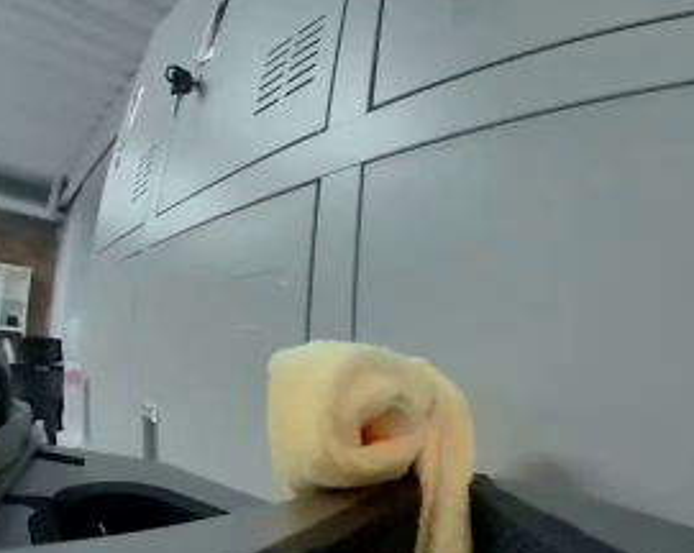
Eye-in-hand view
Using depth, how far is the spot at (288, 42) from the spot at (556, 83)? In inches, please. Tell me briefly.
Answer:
roughly 8.6 inches
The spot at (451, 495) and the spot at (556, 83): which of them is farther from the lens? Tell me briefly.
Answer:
The spot at (556, 83) sits farther back.
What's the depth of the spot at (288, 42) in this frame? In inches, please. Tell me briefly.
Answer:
10.6 inches or so.
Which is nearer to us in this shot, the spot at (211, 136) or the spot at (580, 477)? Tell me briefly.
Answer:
The spot at (580, 477), by the look of it.
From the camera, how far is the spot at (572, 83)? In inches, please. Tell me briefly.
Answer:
4.6 inches from the camera.
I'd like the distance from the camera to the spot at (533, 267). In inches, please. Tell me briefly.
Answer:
4.6 inches or so.
